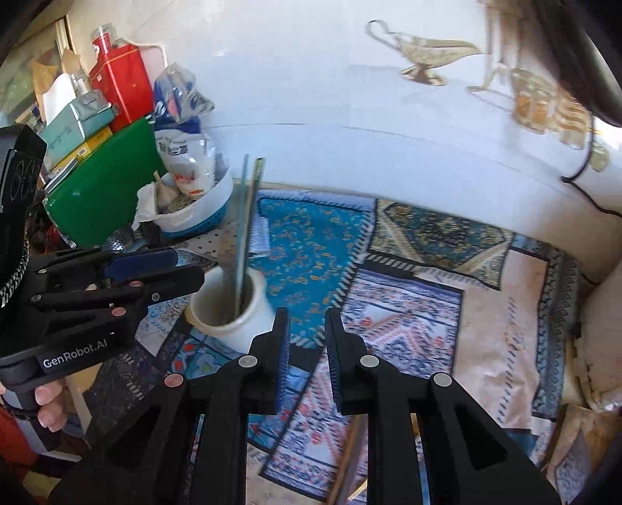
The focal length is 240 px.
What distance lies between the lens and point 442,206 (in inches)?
12.66

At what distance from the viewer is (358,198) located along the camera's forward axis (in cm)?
37.1

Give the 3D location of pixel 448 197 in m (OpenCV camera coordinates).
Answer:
(0.215, -0.089, 0.305)

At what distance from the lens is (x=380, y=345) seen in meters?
0.283

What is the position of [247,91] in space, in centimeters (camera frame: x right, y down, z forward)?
(-9.0, -26.3, 30.8)

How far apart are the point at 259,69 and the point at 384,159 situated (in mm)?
231

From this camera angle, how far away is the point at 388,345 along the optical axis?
0.920 ft

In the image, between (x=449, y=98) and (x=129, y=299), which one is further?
(x=449, y=98)

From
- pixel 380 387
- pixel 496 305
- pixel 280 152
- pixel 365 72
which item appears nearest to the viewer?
pixel 380 387

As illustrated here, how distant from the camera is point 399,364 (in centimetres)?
26.1

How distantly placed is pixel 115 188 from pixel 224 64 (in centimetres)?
31.6

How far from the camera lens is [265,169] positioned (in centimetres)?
43.2

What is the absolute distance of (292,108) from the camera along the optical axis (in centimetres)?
30.9

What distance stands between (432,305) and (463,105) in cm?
27.1

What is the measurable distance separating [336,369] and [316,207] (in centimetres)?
37.3

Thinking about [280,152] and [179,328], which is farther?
[280,152]

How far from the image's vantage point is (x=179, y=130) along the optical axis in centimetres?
29.6
